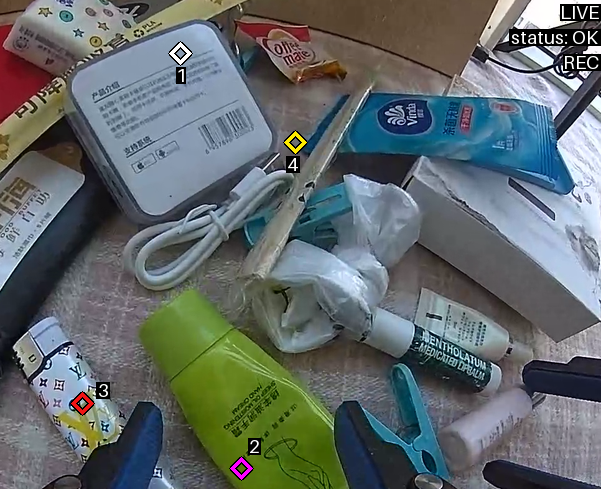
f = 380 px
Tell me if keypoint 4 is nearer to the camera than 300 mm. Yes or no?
Yes.
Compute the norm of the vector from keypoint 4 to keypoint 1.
77 mm
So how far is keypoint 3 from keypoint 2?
roughly 57 mm
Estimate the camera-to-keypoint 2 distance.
Depth: 104 mm.
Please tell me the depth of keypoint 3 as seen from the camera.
About 103 mm from the camera.
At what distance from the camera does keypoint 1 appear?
133 mm or so.
